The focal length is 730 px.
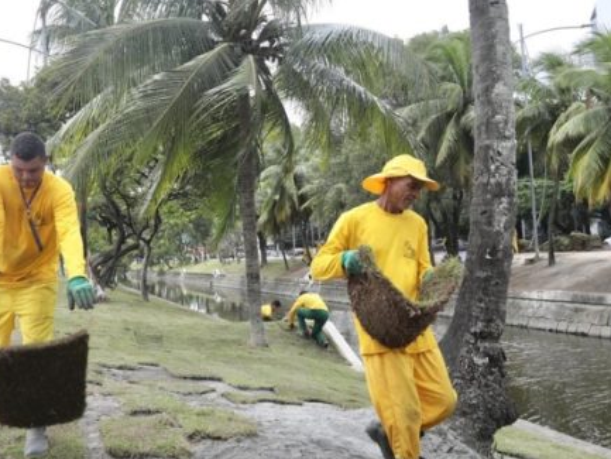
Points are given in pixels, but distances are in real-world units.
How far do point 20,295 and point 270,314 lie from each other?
1322cm

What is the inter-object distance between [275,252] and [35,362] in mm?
75174

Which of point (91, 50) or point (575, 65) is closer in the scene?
point (91, 50)

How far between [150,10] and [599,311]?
1393 centimetres

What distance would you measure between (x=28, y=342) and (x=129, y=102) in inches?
264

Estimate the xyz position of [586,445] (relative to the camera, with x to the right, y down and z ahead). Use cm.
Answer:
(312, 240, 821)

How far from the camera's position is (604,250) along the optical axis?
3272 cm

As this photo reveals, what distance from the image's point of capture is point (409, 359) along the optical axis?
4.23 metres

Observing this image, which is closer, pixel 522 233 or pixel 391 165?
pixel 391 165

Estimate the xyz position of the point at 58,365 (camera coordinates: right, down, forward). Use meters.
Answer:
(-1.33, 0.73, 3.94)

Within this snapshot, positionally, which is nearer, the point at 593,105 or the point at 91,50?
the point at 91,50

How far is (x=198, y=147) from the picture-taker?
12.2 meters

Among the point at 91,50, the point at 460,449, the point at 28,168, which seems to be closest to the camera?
the point at 28,168

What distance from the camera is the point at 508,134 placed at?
220 inches

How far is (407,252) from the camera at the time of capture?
14.5 feet

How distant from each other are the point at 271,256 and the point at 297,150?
6049cm

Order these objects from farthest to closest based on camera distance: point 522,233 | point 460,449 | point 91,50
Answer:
point 522,233, point 91,50, point 460,449

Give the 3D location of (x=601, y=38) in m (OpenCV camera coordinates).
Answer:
(8.16, -5.25, 20.34)

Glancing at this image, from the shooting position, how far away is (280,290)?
4261 cm

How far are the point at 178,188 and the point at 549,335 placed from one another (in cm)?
1097

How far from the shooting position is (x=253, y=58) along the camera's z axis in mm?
10869

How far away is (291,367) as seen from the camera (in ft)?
33.3

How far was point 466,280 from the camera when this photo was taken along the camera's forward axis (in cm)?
569
